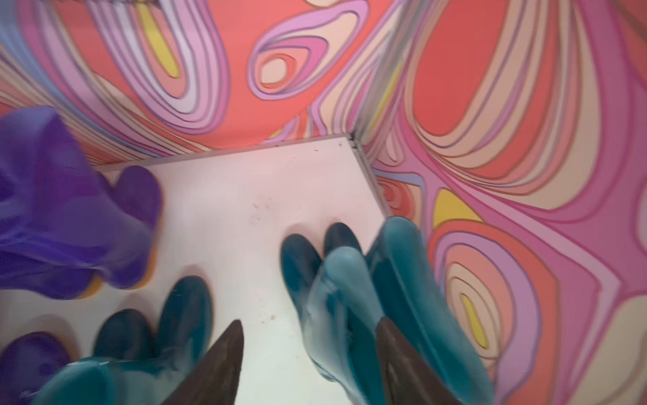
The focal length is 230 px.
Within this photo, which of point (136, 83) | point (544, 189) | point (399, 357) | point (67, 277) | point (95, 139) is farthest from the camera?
point (95, 139)

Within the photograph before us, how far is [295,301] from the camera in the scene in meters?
0.417

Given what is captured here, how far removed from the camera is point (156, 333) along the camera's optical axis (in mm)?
369

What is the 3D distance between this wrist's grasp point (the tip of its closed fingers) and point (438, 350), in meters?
0.166

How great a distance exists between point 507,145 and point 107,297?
2.284ft

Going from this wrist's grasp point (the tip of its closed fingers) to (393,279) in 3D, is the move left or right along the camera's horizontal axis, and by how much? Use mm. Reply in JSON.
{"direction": "right", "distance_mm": 81}

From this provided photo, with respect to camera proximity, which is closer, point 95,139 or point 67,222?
point 67,222

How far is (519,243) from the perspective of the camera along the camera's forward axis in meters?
0.340

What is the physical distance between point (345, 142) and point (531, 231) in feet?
1.501

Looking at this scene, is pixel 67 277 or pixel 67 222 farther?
pixel 67 277

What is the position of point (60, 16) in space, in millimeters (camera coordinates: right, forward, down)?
(-369, 331, -255)

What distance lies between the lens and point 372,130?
0.666m

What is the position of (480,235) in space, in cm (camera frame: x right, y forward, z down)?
(29.6, 39.8, 5.4)

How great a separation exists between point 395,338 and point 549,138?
0.358 m

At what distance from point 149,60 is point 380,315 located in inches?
20.82

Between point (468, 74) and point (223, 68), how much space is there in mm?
446

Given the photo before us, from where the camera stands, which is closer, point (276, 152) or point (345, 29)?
point (345, 29)

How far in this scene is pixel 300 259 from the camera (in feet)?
1.435

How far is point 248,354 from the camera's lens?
400mm

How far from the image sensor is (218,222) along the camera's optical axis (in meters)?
0.499

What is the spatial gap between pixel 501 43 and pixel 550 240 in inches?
10.21

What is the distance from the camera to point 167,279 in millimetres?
432

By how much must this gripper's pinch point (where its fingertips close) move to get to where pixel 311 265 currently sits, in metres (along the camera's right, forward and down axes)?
(-0.002, 0.336, 0.061)

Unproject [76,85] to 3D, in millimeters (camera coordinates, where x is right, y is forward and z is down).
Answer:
(-420, 403, -194)

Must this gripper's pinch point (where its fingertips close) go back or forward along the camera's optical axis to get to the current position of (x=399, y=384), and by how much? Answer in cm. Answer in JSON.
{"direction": "back", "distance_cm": 2.0}

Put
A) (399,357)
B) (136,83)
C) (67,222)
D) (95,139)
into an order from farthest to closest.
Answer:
(95,139)
(136,83)
(67,222)
(399,357)

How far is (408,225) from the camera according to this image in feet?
0.819
